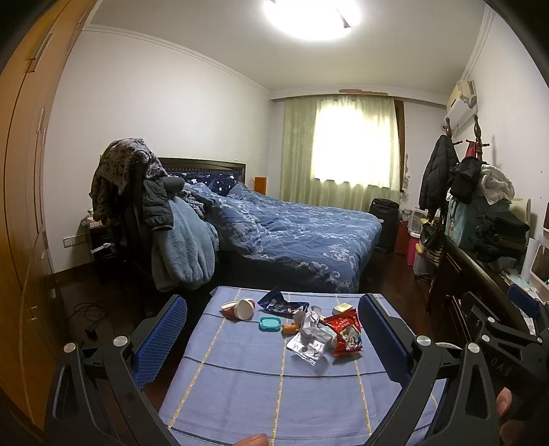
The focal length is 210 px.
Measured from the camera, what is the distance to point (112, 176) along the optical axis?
647mm

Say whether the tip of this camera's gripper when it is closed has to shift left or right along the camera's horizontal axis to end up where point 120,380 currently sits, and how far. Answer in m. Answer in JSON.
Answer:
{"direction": "left", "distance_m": 0.051}

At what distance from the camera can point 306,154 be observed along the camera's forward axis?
3.42 meters

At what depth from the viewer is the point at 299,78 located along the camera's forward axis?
2.72 metres

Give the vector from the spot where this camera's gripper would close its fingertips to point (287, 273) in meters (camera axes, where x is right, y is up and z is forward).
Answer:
(0.068, -0.118, 0.722)

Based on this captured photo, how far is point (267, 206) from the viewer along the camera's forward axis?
239.8 centimetres

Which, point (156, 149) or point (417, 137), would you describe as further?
point (417, 137)

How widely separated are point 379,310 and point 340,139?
3.56 m

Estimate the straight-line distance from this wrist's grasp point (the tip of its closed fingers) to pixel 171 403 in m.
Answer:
0.33

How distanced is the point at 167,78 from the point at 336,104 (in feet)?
8.70

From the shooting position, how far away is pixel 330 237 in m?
1.06

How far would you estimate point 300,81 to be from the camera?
2.86 m

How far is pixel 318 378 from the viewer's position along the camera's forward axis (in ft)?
1.11

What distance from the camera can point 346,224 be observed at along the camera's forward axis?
1440mm

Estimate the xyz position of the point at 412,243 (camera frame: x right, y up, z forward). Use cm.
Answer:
(181.8, -9.4, 225.3)

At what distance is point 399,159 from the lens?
2652 mm

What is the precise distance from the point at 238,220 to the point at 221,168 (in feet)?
6.75

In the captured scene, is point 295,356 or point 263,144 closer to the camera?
point 295,356

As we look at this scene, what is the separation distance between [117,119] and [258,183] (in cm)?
248.2

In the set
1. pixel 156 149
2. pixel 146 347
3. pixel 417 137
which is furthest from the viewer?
pixel 417 137

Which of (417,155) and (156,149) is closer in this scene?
(156,149)

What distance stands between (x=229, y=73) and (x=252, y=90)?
0.60m

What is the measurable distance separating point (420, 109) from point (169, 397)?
400.3cm

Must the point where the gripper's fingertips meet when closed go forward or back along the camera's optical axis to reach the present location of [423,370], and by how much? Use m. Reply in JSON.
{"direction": "back", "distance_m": 0.083}

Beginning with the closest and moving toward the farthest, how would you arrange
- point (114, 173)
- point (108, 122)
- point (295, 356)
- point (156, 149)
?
point (295, 356)
point (114, 173)
point (108, 122)
point (156, 149)

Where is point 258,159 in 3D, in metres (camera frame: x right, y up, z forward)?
(-0.220, 1.355, 3.563)

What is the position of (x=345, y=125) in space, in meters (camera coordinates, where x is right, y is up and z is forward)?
(1.228, 1.818, 2.959)
